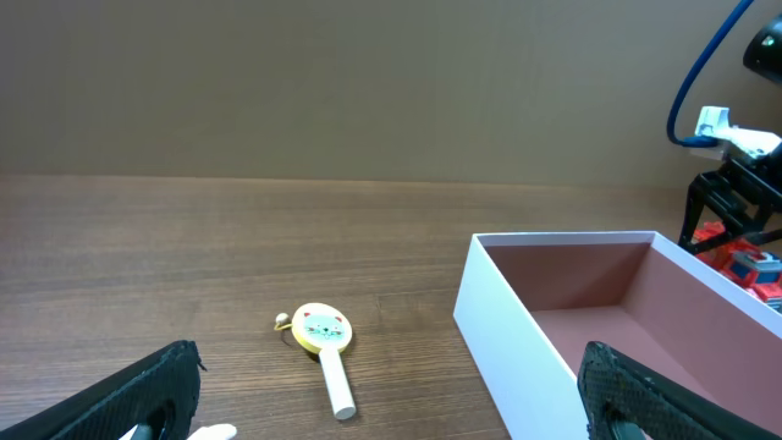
> Is the white container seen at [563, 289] further left than the gripper is? Reply YES or NO.
NO
> Would a 50 cm advance of the TCP along its approach vector fall short of the white container? Reply YES or NO.
NO
